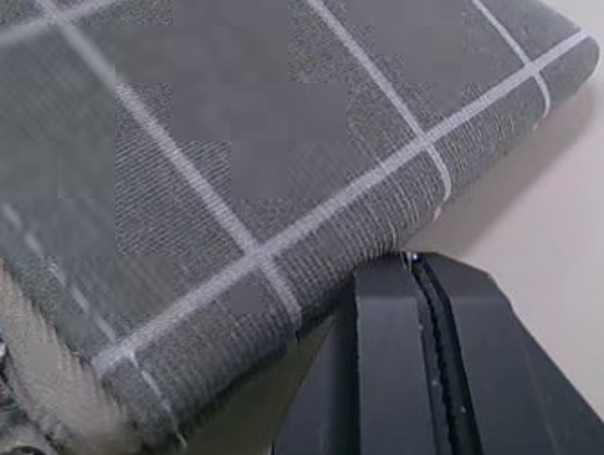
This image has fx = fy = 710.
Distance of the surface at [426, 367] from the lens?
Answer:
Roughly 0.068 m.
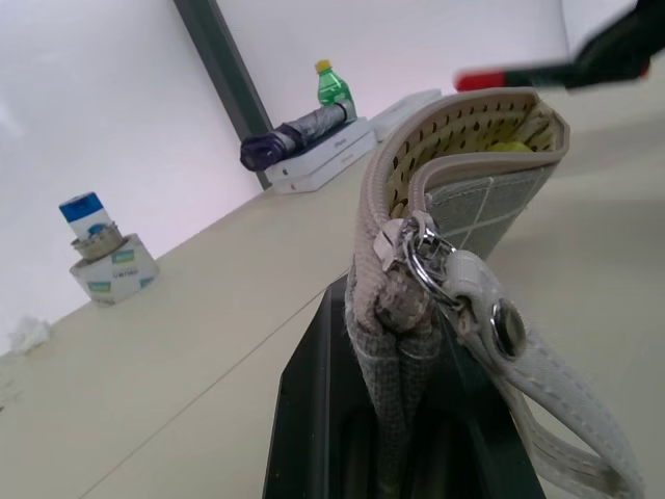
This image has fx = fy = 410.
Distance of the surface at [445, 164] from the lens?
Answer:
Roughly 0.098 m.
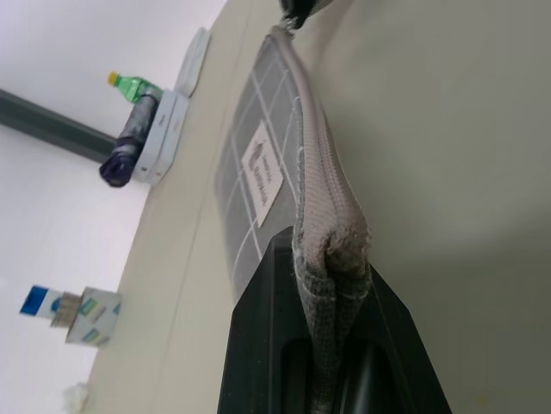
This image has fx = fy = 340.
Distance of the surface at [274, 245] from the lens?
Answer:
Roughly 0.074 m.
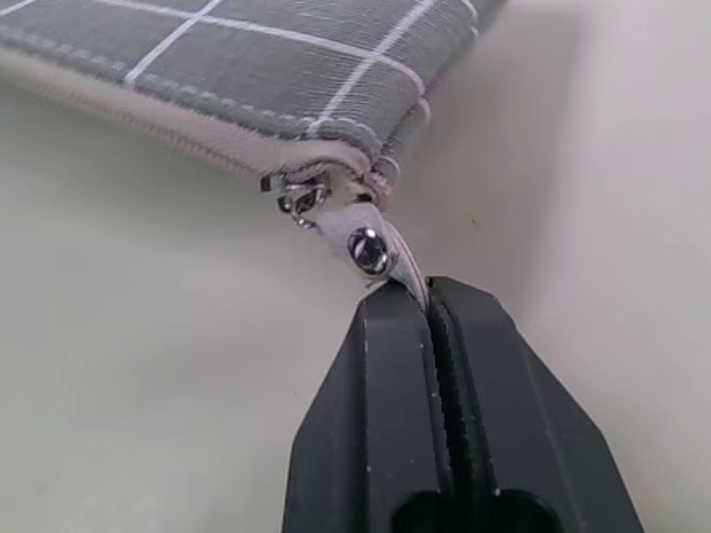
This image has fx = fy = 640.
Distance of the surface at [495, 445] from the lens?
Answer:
Roughly 0.061 m.
